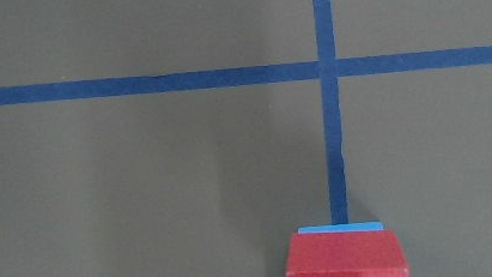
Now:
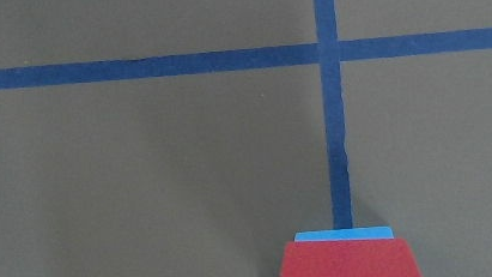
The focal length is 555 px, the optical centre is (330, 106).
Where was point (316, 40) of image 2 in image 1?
[317, 58]
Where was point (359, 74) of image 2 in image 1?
[355, 88]
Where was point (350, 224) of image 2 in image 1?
[345, 220]
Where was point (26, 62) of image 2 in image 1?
[63, 78]
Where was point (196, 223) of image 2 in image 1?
[211, 219]
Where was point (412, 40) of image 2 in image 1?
[400, 58]
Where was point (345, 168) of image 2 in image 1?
[342, 170]
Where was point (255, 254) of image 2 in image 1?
[263, 247]
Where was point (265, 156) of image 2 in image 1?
[272, 160]
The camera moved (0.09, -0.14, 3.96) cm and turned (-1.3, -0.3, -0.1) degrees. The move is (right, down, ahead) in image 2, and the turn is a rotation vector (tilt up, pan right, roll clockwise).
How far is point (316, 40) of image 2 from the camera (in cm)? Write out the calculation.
Match in image 1: (317, 58)
Lens distortion: small
With the camera's turn undone = (317, 58) rotated by (1.3, 0.3, 0.1) degrees = (320, 45)
Shift in y = 45 - 40 = 5 px, too small to triangulate
Depth by eye ≈ 27.2 cm
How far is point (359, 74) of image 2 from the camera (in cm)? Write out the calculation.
Match in image 1: (355, 88)
Lens distortion: small
With the camera's turn undone = (355, 88) rotated by (1.3, 0.3, 0.1) degrees = (358, 75)
Shift in x = 358 - 359 = -1 px, too small to triangulate
Depth by eye ≈ 27.3 cm
